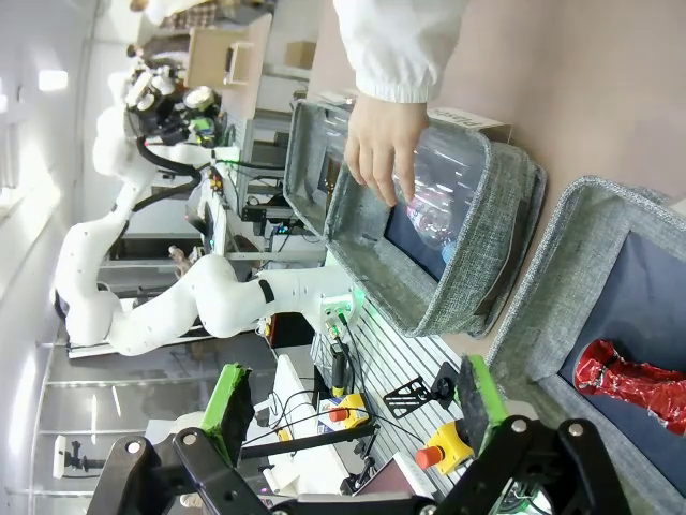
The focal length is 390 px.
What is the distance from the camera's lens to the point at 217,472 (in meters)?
0.09

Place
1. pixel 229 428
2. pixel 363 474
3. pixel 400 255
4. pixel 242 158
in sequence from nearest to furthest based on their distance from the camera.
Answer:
pixel 229 428
pixel 400 255
pixel 363 474
pixel 242 158

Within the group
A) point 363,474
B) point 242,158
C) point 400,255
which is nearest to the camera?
point 400,255

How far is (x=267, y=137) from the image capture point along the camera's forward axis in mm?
2630

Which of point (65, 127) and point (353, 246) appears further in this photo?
point (65, 127)

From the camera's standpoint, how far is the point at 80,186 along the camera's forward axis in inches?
169.31

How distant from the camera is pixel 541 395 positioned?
0.35m

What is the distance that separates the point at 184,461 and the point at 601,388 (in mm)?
311

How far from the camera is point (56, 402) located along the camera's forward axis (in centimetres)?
254.0

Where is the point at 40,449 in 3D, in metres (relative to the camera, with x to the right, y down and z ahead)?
(-2.421, 1.468, 2.173)

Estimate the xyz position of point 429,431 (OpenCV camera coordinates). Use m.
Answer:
(0.176, 0.343, 0.740)

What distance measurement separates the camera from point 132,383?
3014 mm

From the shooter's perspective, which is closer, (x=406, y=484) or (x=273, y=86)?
(x=406, y=484)

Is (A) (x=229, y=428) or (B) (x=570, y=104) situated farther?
(B) (x=570, y=104)

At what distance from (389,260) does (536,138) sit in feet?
0.92

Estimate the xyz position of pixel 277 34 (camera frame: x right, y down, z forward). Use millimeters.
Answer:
(-696, -2408, 3558)

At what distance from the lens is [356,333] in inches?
39.71

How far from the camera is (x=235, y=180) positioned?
2138 millimetres

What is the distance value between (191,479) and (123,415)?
342.5 cm

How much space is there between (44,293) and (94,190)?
2.00 m

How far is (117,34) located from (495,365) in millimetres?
5140

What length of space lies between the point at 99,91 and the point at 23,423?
3.81 meters

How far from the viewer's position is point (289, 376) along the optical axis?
1.17 metres
